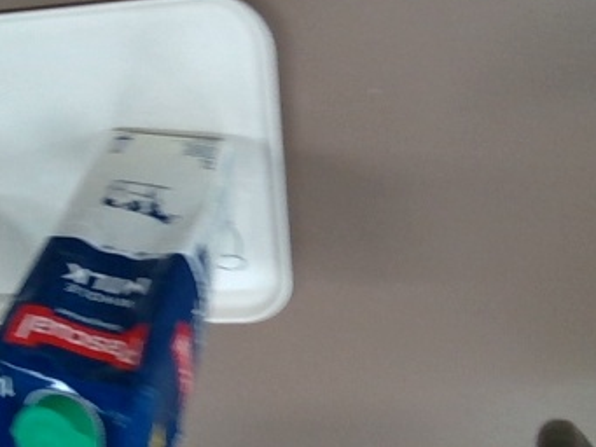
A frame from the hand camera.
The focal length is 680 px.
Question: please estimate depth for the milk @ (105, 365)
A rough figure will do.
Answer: The camera is 25 centimetres from the milk @ (105, 365).

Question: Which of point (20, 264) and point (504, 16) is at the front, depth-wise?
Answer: point (504, 16)

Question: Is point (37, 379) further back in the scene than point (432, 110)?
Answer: No

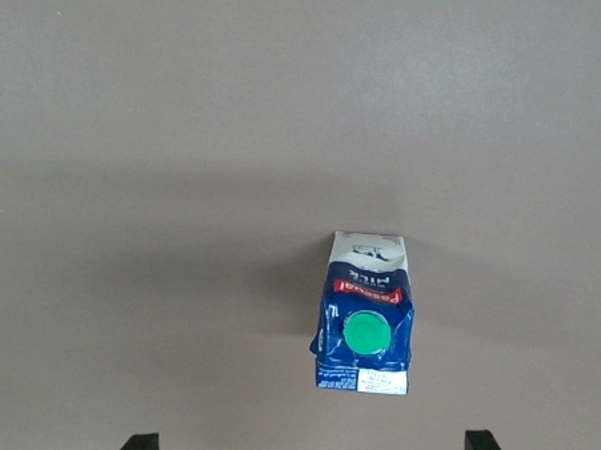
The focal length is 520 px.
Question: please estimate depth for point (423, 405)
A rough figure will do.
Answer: The camera is 60 centimetres from point (423, 405).

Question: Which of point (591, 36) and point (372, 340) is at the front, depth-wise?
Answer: point (372, 340)

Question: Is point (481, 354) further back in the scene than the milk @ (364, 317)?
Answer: Yes

